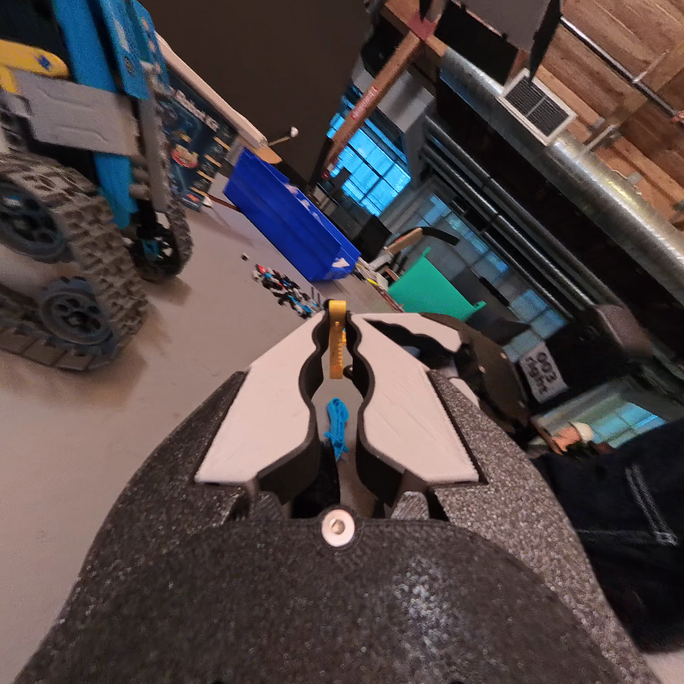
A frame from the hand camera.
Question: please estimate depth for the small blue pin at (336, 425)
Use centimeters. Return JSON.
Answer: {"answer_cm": 27.7}

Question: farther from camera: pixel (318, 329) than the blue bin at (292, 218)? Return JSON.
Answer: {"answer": false}

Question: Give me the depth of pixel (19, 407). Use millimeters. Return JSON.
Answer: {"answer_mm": 128}

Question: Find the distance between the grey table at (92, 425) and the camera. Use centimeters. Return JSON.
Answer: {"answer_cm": 14.3}

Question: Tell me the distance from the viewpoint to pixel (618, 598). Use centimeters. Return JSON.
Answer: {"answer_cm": 25.0}

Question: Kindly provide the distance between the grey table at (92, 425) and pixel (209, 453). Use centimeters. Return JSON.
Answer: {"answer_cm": 12.0}

